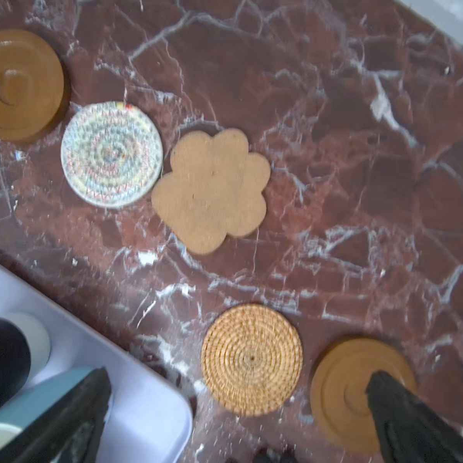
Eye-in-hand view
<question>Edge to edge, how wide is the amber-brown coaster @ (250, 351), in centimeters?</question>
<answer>Around 10.5 centimeters, I'd say.</answer>
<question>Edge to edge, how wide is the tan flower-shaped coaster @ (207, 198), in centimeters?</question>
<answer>Around 11.5 centimeters, I'd say.</answer>
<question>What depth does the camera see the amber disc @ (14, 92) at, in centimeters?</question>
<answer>It's 27.7 centimeters away.</answer>
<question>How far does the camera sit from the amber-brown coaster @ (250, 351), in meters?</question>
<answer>The depth is 0.274 meters.</answer>
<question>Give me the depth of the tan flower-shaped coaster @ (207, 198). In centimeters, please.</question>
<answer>About 27.5 centimeters from the camera.</answer>
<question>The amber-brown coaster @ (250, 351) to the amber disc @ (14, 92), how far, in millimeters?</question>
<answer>About 359 millimeters.</answer>
